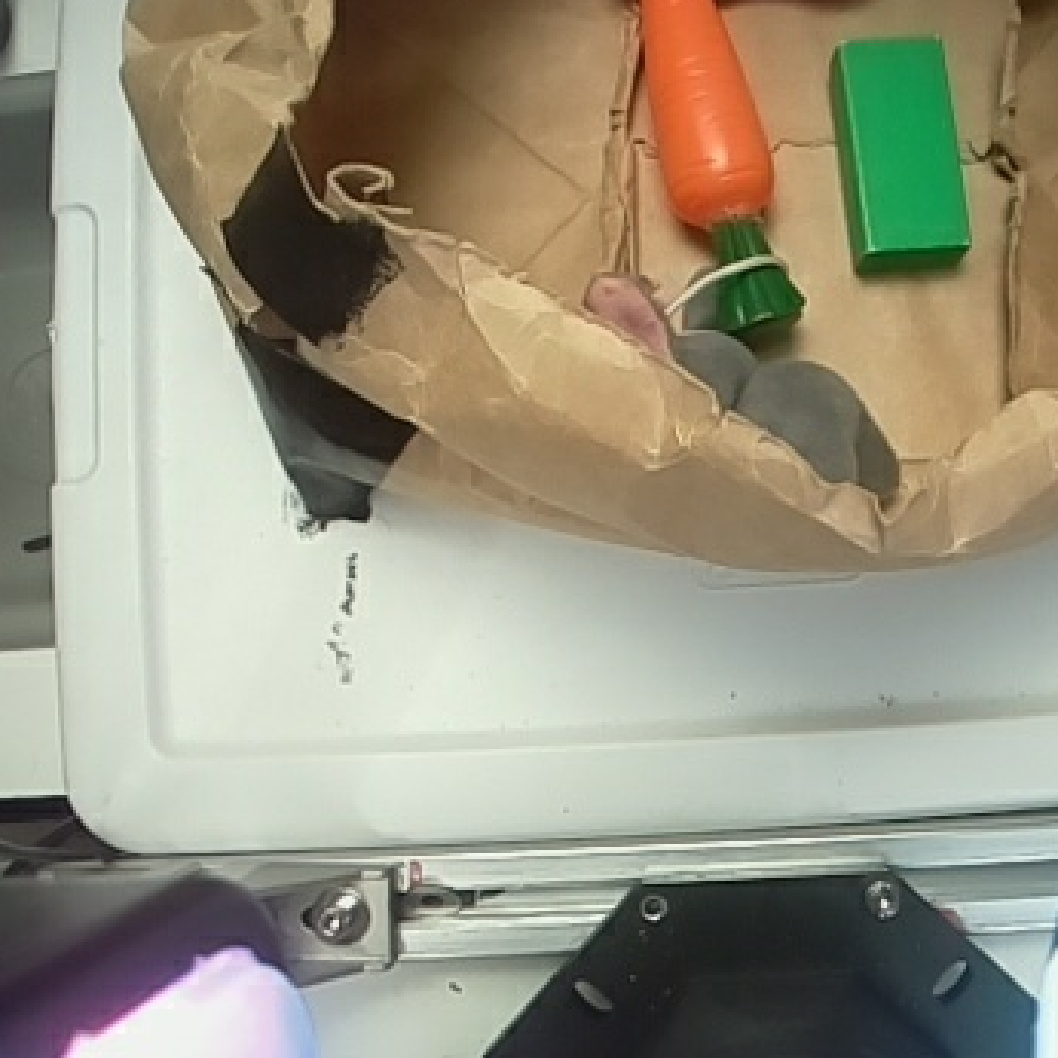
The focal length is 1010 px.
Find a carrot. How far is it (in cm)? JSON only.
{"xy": [720, 169], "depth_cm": 26.2}
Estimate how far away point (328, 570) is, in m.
0.286
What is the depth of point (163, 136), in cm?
18.7
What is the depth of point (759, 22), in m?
0.291
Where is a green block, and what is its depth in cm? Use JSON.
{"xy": [888, 81], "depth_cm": 27.1}
